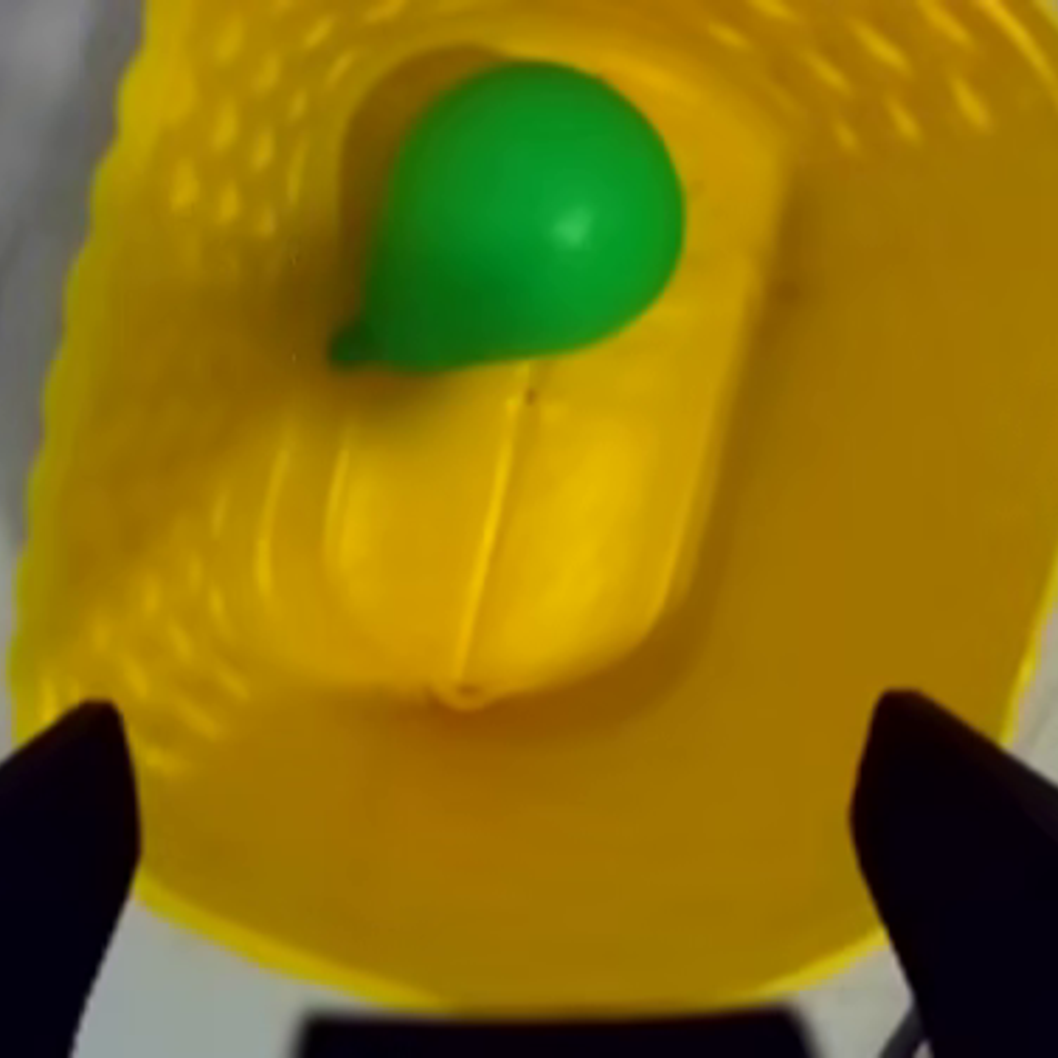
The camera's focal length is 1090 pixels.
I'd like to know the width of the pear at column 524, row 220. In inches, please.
2.5
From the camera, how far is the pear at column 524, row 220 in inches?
8.3
